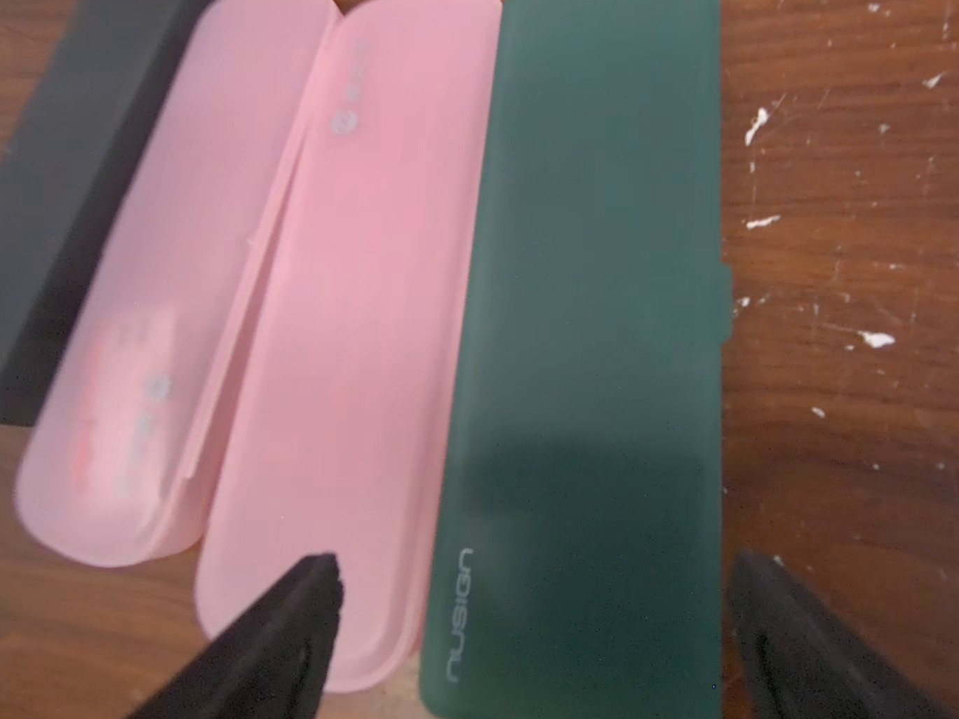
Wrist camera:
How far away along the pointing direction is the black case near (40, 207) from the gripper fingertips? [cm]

About 13.6 cm, forward only.

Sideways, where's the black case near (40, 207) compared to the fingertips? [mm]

About 206 mm left.

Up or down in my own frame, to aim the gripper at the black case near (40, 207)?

Move the gripper up.

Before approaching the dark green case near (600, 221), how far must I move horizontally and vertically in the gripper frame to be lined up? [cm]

Shift 2.5 cm right and 4.9 cm up.

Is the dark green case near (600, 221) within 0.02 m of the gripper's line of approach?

no

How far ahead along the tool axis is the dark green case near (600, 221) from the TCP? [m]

I'd say 0.073 m.

